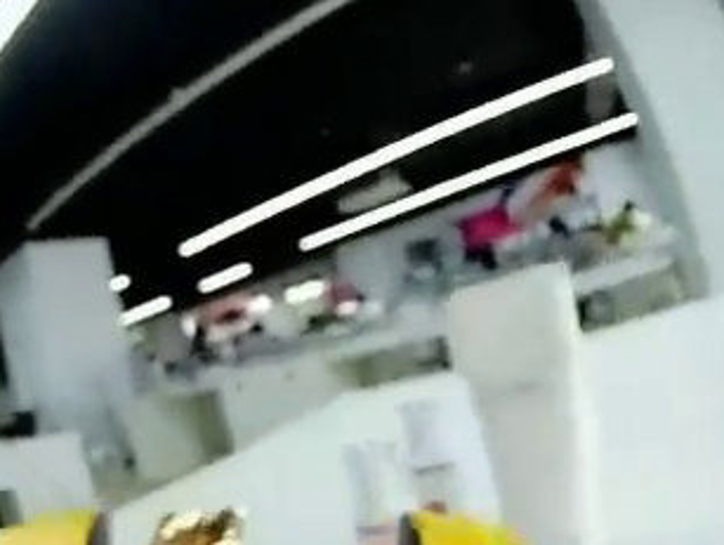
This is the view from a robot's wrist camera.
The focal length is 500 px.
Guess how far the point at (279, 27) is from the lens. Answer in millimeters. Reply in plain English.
Seen from the camera, the point at (279, 27) lies at a depth of 2710 mm.

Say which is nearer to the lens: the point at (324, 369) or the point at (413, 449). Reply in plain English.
When the point at (324, 369) and the point at (413, 449) are compared by distance to the camera, the closer is the point at (413, 449).

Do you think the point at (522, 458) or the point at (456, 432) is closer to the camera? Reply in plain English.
The nearer to the camera, of the point at (522, 458) and the point at (456, 432), is the point at (522, 458).

